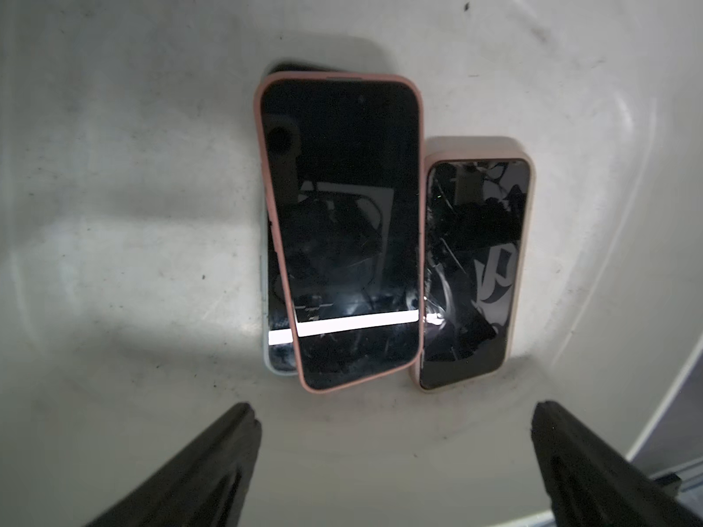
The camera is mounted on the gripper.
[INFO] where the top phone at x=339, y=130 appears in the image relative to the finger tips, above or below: above
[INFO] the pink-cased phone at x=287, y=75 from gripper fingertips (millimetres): 123
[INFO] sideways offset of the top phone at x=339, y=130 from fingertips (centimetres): left: 2.0
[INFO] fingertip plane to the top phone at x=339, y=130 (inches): 2.8
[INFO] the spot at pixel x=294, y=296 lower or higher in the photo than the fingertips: higher
